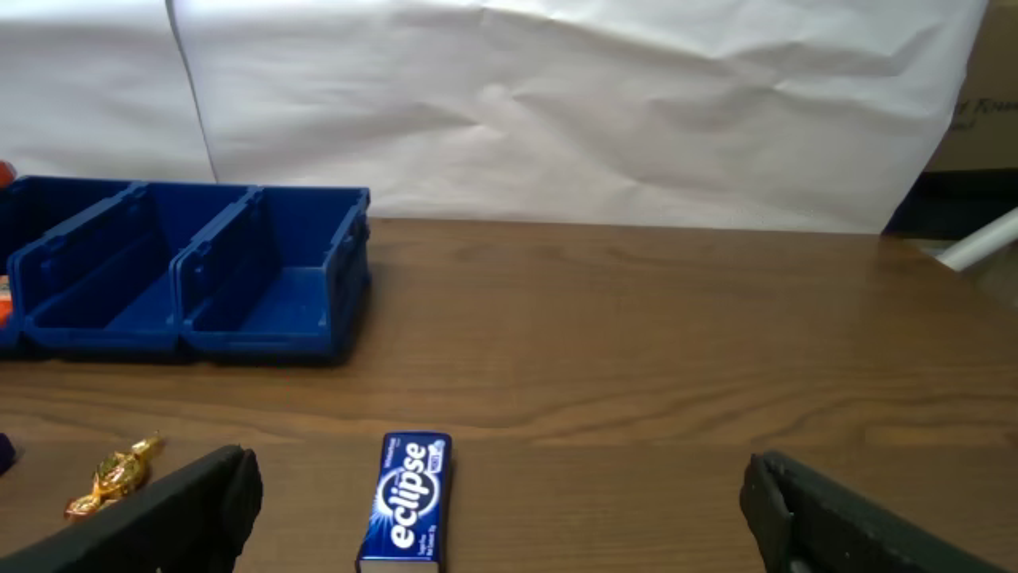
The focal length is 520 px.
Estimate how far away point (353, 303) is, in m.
0.414
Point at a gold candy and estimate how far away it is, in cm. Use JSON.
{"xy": [121, 471], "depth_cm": 27.4}
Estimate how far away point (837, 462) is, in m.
0.324
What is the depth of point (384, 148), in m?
0.561
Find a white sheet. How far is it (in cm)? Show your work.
Position in the image: (638, 112)
Edge pixels: (204, 116), (948, 116)
Apparent size = 948 - 204 = 744 px
Physical size ≈ 79.7 cm
Depth = focal length * physical size / apparent size = 520 * 79.7 / 744 = 55.7 cm
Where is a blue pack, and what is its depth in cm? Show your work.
Position in the image: (404, 538)
Edge pixels: (375, 500), (446, 506)
Apparent size = sqrt((446 - 375)^2 + (506 - 500)^2) = 71 px
Physical size ≈ 3.5 cm
Depth = focal length * physical size / apparent size = 520 * 3.5 / 71 = 25.6 cm
